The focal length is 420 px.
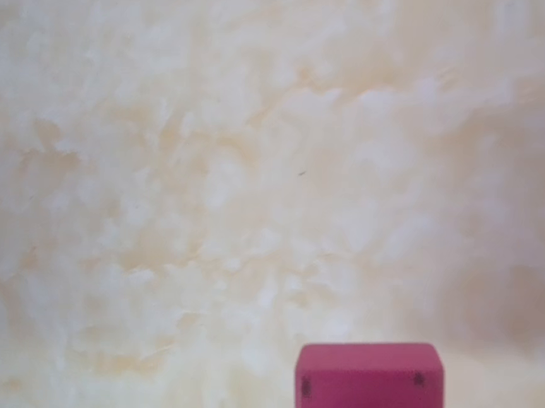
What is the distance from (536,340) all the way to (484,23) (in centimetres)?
11.1

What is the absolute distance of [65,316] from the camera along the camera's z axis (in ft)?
0.886

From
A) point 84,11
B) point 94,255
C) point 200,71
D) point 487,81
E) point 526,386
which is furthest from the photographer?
point 84,11

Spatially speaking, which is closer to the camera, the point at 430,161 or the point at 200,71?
the point at 430,161

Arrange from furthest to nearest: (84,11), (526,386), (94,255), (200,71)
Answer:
(84,11)
(94,255)
(200,71)
(526,386)

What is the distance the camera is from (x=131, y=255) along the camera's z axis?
24.6 cm

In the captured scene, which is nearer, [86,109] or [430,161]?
[430,161]

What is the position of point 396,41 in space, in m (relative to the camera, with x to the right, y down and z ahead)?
(0.052, -0.061, 0.173)

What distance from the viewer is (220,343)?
0.677ft

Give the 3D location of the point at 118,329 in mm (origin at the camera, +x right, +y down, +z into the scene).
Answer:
(-80, 64, 245)

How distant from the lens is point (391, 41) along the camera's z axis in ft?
0.571

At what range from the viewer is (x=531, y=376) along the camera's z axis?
130mm

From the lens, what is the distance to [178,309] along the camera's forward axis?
223mm

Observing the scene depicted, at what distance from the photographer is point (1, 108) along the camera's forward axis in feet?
1.067

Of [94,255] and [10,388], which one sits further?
[10,388]

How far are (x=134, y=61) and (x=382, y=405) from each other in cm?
23.2

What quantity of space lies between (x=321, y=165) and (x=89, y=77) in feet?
0.534

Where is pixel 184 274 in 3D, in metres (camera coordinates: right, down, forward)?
(-0.042, 0.034, 0.223)

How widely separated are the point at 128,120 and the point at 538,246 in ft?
0.706

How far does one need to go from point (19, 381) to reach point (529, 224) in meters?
0.301

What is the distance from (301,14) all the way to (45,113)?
0.180m

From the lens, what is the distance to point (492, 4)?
0.152 m

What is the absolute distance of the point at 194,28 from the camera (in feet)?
0.775
